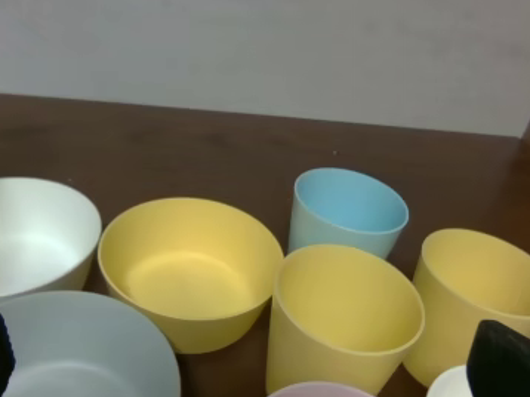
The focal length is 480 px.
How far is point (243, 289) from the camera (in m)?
0.35
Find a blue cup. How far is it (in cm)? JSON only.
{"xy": [350, 211], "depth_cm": 35.5}
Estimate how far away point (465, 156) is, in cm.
61.3
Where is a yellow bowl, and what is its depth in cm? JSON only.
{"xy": [188, 254], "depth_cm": 36.8}
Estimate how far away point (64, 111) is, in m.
0.56
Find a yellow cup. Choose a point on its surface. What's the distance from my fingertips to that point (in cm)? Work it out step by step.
Where the fingertips would meet: at (231, 356), depth ~ 9.5 cm
Yellow cup: at (347, 320), depth ~ 28.5 cm
Forward = object depth - fingertip depth = 28.5 - 9.5 = 19.0 cm
Right of the fingertips ~ 6.8 cm
Down from the fingertips ~ 4.9 cm
Straight-line distance = sqrt(forward**2 + right**2 + down**2) = sqrt(19.0**2 + 6.8**2 + 4.9**2) = 20.8 cm
